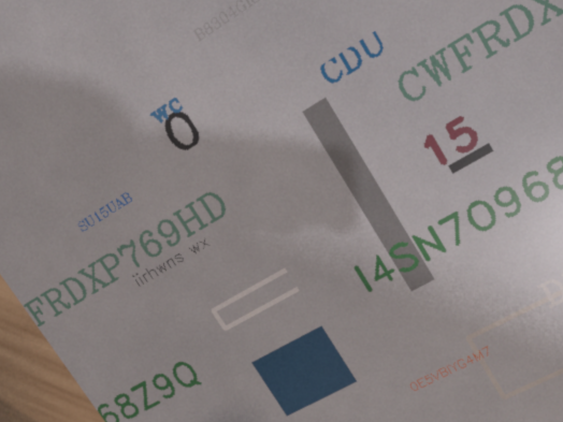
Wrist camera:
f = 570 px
- distance camera to pixel column 94, row 411: 0.22 m
- pixel column 192, row 315 z distance from camera: 0.20 m
- lens-to-pixel column 106, row 193 distance: 0.20 m
- pixel column 206, row 335 depth value: 0.21 m
- estimated 3D distance, pixel column 192, row 315 to pixel column 354, row 14: 0.12 m
- distance camera to pixel column 540, row 346: 0.19 m
- sensor-to-pixel column 309, row 236 distance: 0.19 m
- pixel column 354, row 14 depth from viewpoint: 0.17 m
